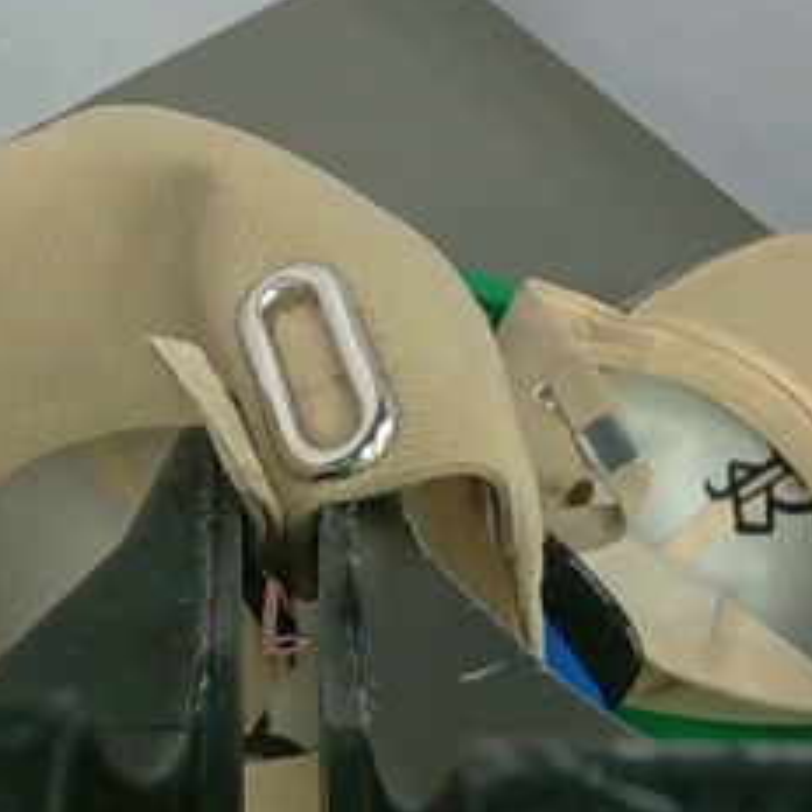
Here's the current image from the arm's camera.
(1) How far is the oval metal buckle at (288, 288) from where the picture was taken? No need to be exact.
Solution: 12 cm
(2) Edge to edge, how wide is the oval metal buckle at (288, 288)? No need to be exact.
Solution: 1 cm
